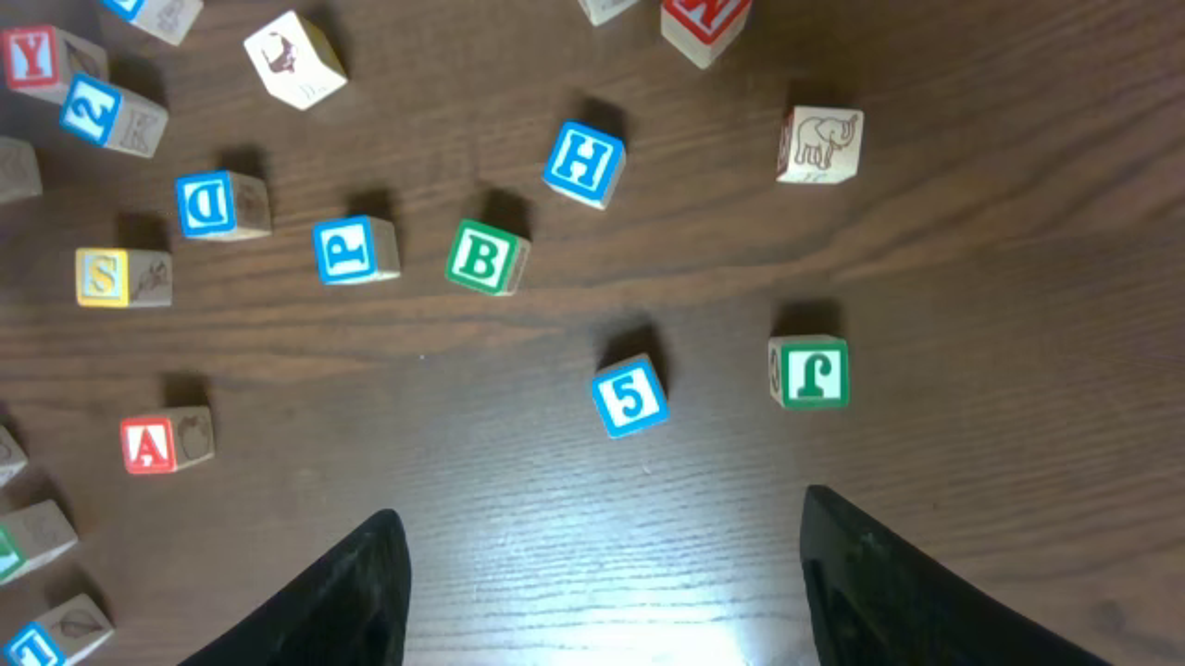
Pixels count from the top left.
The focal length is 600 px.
- Reading this image like a line of English text, which would you reach first, the green block at (808, 359) or the blue-edged block at (626, 389)?
- the blue-edged block
- Which way does the green block at (808, 359) travel if it's shoved outward, away from the photo's middle, left or right?
- right
